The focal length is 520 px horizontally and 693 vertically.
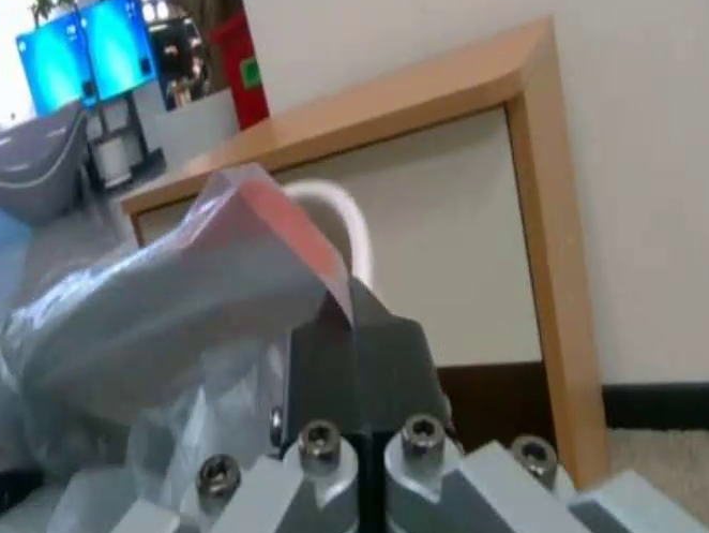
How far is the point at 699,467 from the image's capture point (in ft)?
2.374

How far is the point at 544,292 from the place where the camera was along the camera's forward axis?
0.405m

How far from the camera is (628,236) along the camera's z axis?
28.46 inches

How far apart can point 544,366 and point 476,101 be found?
6.74 inches

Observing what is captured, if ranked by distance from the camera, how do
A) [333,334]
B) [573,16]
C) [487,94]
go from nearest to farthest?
[333,334] < [487,94] < [573,16]

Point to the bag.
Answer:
[148, 321]

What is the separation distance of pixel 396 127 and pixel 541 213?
0.372ft

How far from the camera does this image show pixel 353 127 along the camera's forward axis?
0.400 m

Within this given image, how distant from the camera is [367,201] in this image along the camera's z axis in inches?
17.10

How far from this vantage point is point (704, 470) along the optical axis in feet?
2.359

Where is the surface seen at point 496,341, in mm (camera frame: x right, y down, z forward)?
(114, 46, 439)

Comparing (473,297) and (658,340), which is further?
(658,340)

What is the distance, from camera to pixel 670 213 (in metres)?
0.698

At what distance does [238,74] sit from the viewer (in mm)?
1009

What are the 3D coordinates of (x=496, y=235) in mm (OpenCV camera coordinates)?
(106, -18, 408)

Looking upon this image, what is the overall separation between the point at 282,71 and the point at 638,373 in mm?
620

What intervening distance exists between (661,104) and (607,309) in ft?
0.711

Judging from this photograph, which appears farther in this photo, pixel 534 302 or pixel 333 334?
pixel 534 302
